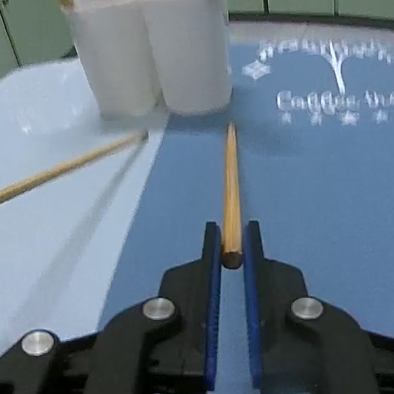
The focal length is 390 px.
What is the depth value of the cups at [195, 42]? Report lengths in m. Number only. 0.313
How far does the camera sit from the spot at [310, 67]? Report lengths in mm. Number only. 396
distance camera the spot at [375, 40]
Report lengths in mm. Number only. 1510
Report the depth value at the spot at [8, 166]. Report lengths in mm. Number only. 361
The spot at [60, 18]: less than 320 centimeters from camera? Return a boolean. True
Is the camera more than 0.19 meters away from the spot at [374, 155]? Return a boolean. True
